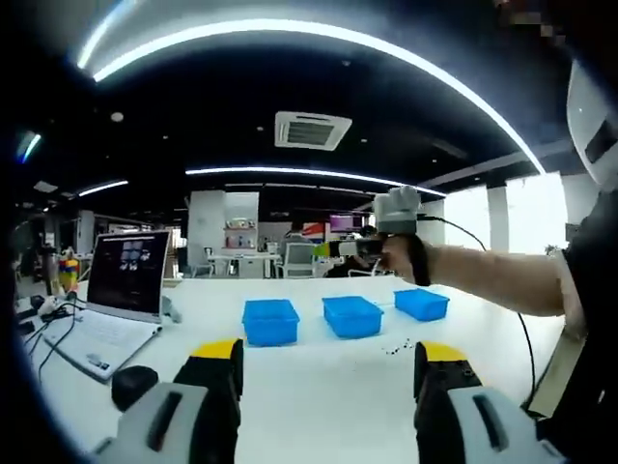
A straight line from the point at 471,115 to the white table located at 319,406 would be 116.7 in long.
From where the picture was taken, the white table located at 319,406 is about 8.1 in away.
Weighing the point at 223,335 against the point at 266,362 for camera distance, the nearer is the point at 266,362.
